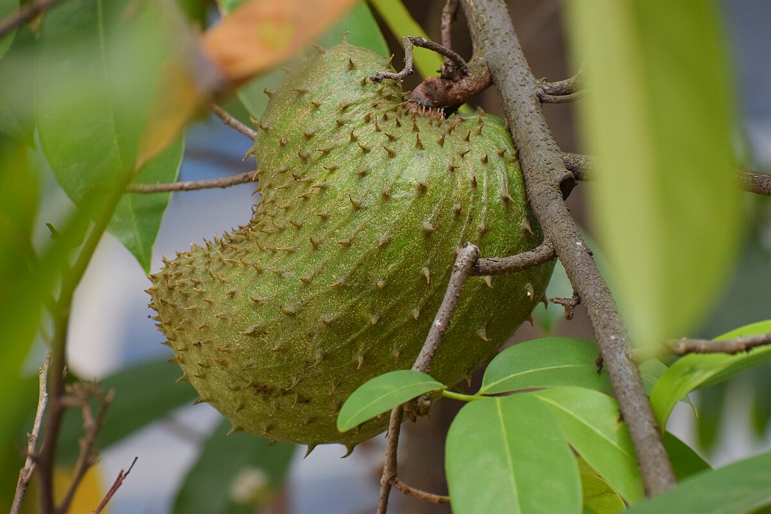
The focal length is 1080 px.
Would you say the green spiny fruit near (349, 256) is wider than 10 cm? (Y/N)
Y

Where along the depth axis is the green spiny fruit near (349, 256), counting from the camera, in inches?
17.2 in

